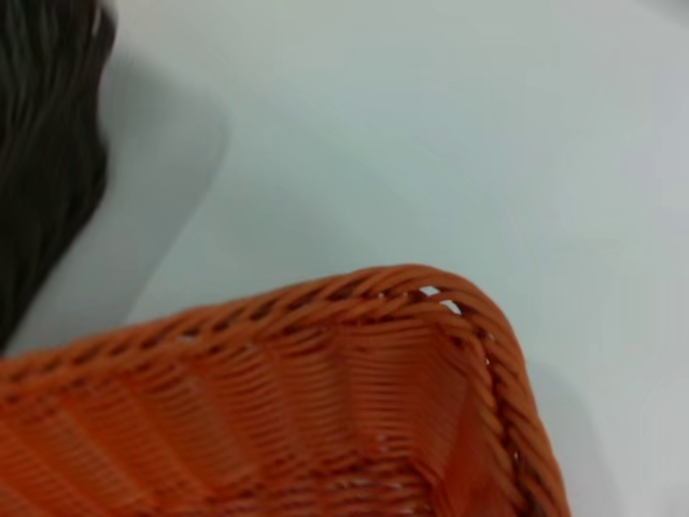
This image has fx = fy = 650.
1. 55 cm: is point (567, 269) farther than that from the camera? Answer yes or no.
no
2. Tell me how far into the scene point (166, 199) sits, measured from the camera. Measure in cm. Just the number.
35.5
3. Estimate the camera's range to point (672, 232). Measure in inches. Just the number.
12.8
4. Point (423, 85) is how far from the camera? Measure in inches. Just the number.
14.9
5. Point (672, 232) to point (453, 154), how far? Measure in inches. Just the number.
4.6
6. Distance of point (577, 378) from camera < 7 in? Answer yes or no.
no
